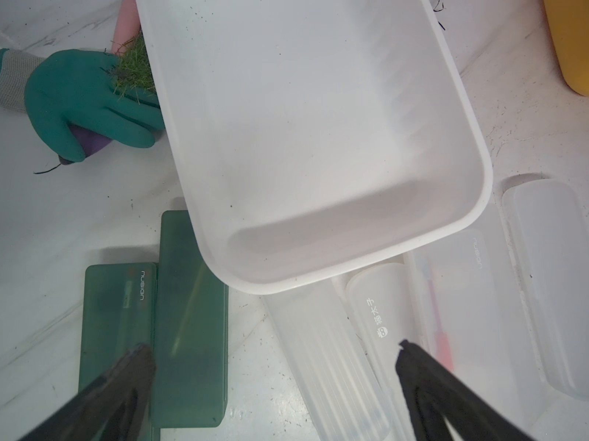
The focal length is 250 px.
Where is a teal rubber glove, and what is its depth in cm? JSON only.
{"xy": [70, 95], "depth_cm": 27.9}
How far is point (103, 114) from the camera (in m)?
0.28
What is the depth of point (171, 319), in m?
0.25
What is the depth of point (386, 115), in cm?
28.1
